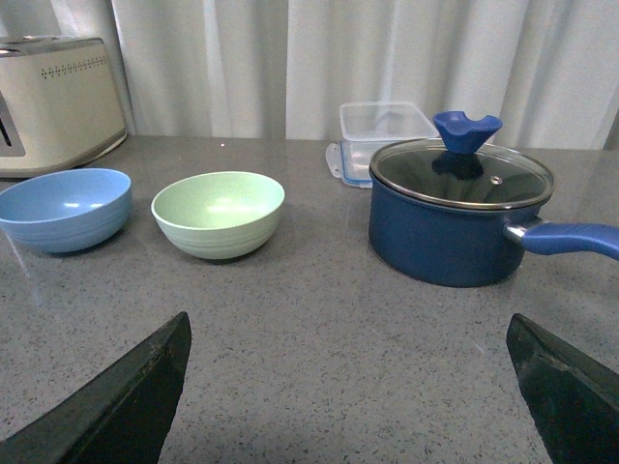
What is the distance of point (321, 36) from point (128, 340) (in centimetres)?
57.6

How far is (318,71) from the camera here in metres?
0.684

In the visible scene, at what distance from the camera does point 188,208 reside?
42.5 centimetres

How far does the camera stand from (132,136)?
0.764m

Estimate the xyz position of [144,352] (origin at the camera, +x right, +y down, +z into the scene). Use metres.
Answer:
(-0.035, 0.024, 0.081)

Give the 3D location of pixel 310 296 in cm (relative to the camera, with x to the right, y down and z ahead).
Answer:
(0.1, 5.3, 34.4)

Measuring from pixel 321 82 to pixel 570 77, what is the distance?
0.425 meters

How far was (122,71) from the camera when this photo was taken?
0.709m

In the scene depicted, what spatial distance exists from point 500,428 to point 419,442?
5.3 centimetres

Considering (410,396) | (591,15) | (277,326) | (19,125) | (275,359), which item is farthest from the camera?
(591,15)

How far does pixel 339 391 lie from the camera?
0.259m

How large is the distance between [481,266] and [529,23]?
524 mm

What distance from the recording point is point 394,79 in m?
0.676

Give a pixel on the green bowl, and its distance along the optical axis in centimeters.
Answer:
[219, 212], 44.5 centimeters

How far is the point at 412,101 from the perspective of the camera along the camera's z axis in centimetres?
69.2

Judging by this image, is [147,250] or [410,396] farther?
[147,250]

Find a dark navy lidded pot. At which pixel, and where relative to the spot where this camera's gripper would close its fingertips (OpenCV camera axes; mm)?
(459, 212), offset (111, -42, 205)

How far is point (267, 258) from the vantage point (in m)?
0.396

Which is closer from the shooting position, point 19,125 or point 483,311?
point 483,311
